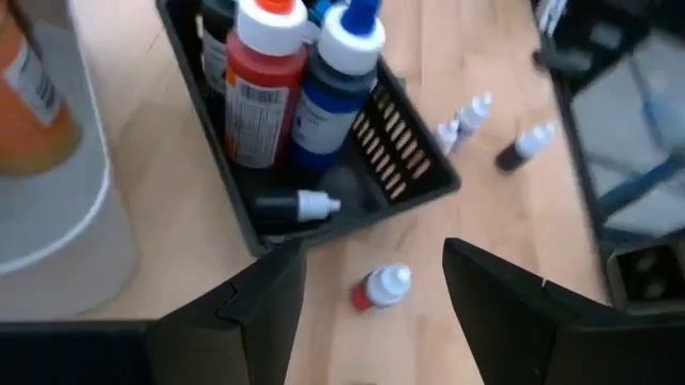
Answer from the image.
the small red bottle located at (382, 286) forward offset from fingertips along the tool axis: 3.8 centimeters.
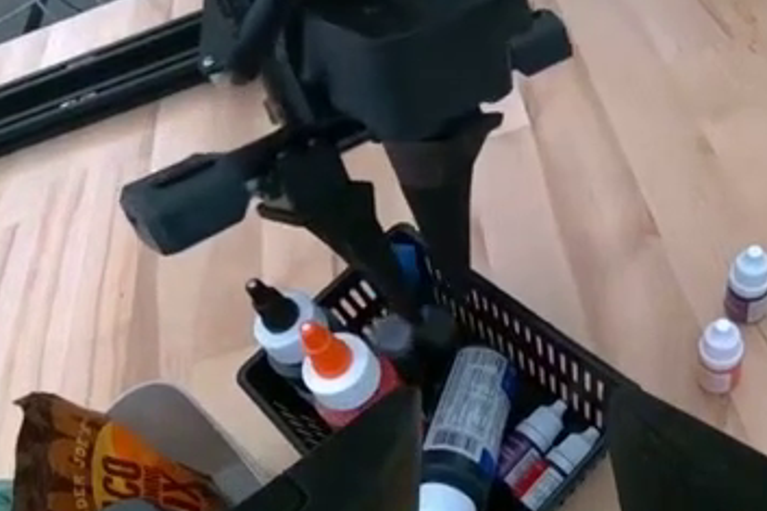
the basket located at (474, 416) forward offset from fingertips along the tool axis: 16.1 centimeters.
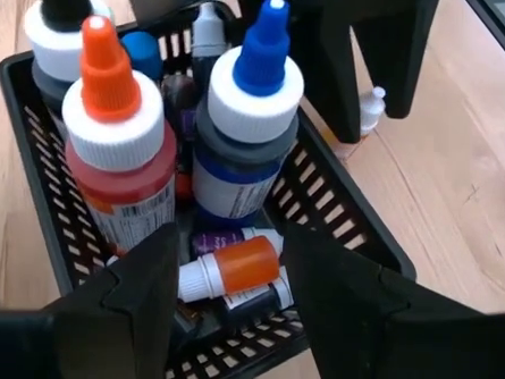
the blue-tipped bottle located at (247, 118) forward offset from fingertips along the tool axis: 0.6 centimeters.
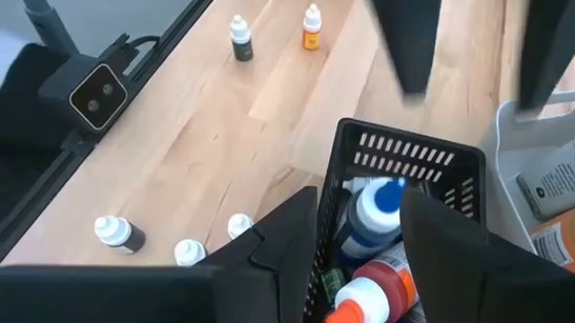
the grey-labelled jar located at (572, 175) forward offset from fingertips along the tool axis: 12.6 centimeters.
